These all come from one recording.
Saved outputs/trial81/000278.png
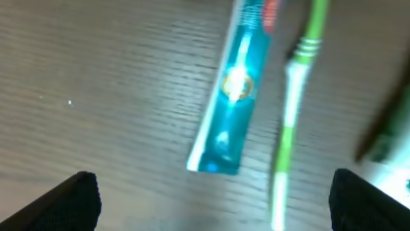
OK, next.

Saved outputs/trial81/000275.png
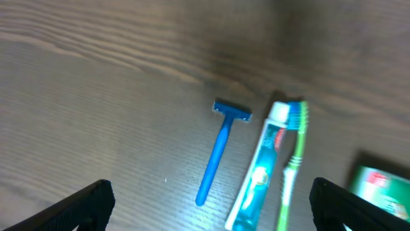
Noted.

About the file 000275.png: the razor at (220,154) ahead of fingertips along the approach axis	116 millimeters
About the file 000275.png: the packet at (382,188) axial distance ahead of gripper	66 millimeters
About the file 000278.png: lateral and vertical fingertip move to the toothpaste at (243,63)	right by 20 millimeters and up by 6 millimeters
